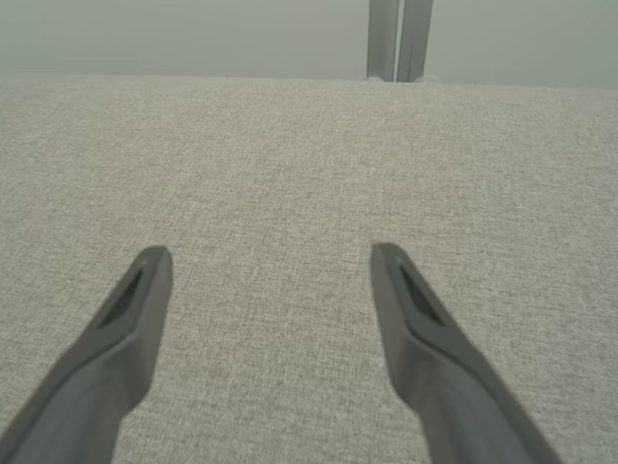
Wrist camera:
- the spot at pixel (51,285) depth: 21.2 cm
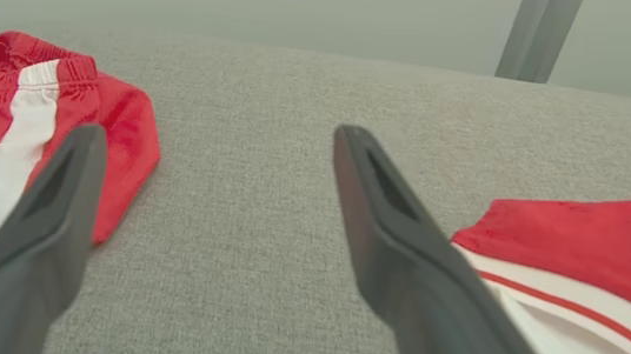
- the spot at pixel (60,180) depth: 8.5 cm
